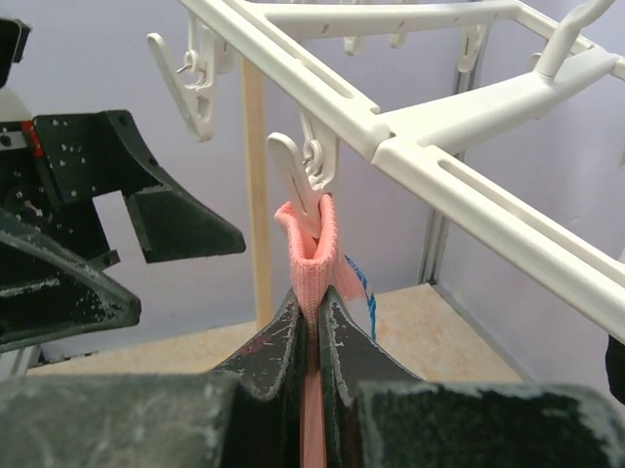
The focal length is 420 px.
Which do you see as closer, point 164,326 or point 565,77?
point 565,77

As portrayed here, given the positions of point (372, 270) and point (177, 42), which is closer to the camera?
point (177, 42)

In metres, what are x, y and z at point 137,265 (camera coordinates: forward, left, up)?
(0.693, 0.284, -0.052)

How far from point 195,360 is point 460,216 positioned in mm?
609

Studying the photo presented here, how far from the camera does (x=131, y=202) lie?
0.266 m

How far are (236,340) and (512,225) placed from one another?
627 millimetres

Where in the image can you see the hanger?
(499, 186)

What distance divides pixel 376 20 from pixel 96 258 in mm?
218

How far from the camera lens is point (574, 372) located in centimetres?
57.4

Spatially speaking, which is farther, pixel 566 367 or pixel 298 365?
pixel 566 367

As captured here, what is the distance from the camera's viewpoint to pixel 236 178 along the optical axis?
2.202 ft

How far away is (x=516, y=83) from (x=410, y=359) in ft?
1.736

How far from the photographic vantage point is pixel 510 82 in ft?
0.756

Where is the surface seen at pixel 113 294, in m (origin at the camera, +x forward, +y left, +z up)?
(0.167, 0.078, -0.024)

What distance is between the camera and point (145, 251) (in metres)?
0.274

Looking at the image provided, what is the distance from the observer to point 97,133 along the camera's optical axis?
0.857ft

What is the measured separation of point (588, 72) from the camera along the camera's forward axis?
0.279 m

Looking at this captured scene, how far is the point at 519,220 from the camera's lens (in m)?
0.127
